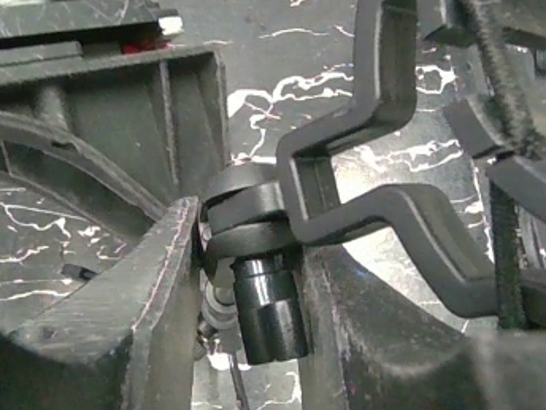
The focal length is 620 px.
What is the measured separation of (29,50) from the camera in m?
0.188

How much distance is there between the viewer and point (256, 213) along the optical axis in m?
0.131

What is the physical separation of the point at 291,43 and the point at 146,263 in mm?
394

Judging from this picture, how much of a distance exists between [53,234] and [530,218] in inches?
13.36

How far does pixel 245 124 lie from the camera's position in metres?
0.451

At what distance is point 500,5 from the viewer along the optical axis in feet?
0.290

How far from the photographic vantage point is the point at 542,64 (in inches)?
19.31

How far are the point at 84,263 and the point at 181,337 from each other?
332 millimetres

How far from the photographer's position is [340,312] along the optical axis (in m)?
0.087

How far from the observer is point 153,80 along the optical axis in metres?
0.220

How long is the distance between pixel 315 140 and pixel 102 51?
0.129 metres

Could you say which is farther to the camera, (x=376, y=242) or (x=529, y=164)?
(x=376, y=242)

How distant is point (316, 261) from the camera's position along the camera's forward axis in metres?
0.108

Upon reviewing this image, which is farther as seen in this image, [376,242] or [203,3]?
[203,3]

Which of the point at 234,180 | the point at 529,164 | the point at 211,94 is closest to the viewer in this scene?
the point at 529,164

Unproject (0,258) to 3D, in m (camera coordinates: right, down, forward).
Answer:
(-0.179, 0.035, 0.406)

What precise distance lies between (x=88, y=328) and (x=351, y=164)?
386 mm

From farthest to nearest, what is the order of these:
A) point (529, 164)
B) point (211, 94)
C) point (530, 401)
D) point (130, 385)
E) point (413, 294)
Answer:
point (413, 294) > point (211, 94) > point (529, 164) > point (130, 385) > point (530, 401)

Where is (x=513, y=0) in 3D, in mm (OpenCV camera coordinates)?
(36, -30, 90)

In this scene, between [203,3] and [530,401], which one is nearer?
[530,401]

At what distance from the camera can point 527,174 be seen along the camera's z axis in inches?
3.22

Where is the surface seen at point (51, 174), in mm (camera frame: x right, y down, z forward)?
(-83, -12, 231)
